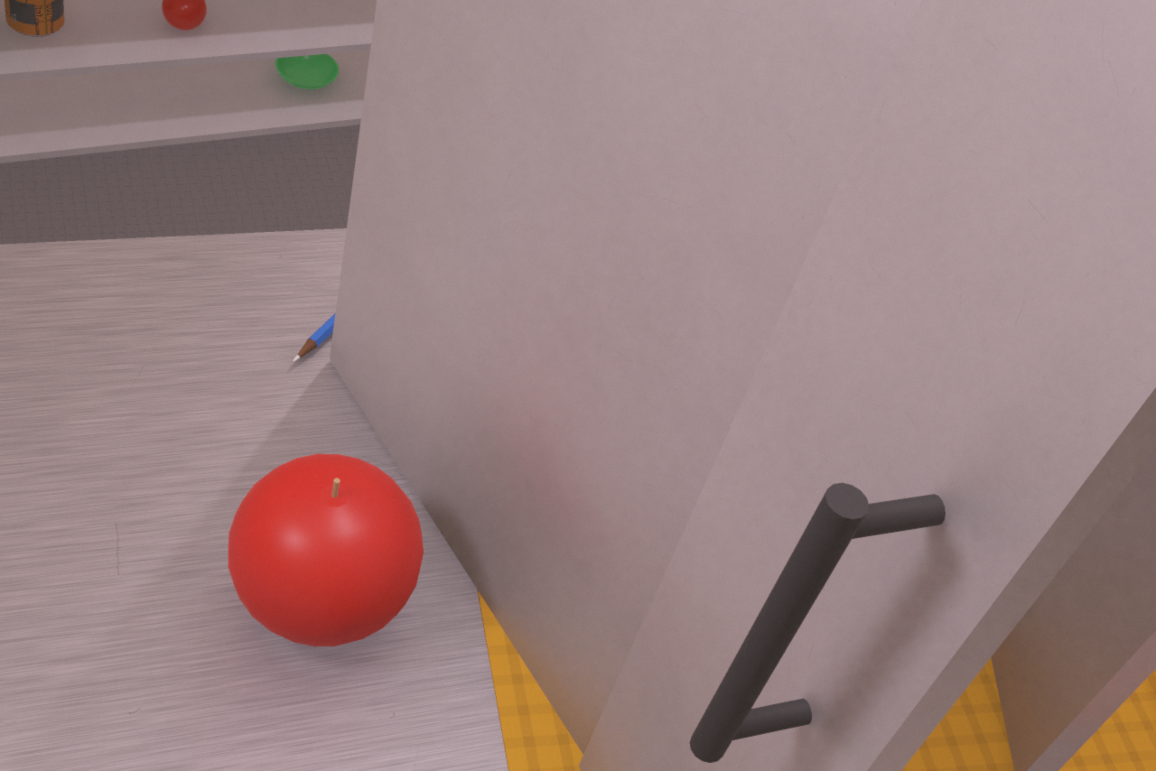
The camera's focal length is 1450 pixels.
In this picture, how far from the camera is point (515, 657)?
66.2 cm.
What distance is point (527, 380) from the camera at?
58.4 cm.
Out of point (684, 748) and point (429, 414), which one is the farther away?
Point (429, 414).
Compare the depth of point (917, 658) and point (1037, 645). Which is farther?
Point (1037, 645).
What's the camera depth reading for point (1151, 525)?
59.5 cm.
